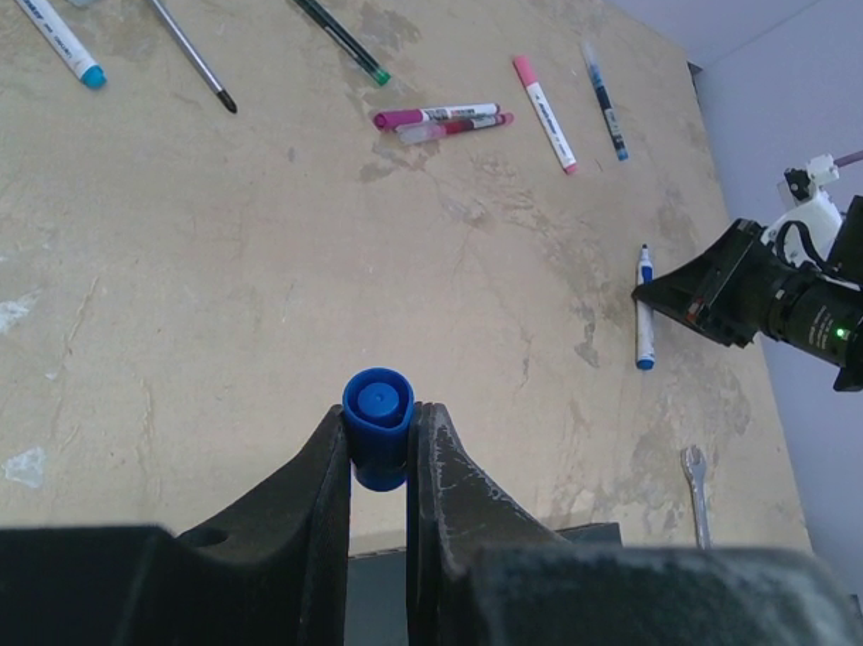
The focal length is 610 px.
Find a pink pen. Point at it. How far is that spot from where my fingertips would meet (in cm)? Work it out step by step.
Where the fingertips would meet: pixel (392, 412), depth: about 14.8 cm
Pink pen: pixel (526, 72), depth: about 58.3 cm
Ahead = object depth - fingertip depth = 58.3 - 14.8 = 43.5 cm
Right of the fingertips: about 10.5 cm
Down from the fingertips: about -25.4 cm
Distance = sqrt(ahead^2 + right^2 + down^2) = sqrt(43.5^2 + 10.5^2 + (-25.4)^2) = 51.5 cm
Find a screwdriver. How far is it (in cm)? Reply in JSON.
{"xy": [193, 55], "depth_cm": 36.7}
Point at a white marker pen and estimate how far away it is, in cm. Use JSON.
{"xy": [77, 58], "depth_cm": 31.9}
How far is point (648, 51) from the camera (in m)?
0.788
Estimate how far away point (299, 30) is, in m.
0.431
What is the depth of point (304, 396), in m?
0.357
